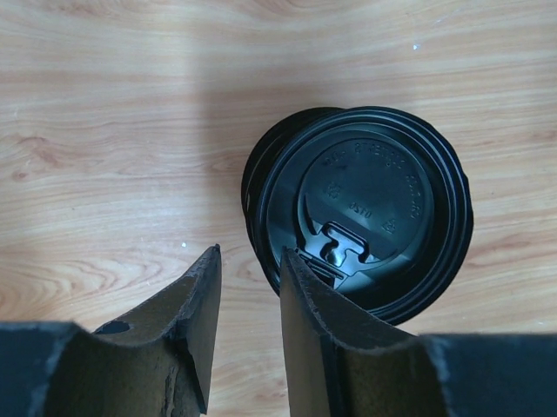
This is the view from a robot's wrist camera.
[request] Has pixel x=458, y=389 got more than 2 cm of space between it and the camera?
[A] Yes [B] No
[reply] [A]
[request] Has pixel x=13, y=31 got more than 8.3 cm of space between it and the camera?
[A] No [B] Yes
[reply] [B]
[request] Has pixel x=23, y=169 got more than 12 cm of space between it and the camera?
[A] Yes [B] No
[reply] [A]
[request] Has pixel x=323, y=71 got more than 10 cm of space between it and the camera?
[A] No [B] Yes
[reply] [B]
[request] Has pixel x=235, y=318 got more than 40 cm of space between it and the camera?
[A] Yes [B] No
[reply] [B]
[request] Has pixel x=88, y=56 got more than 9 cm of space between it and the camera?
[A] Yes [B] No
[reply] [A]
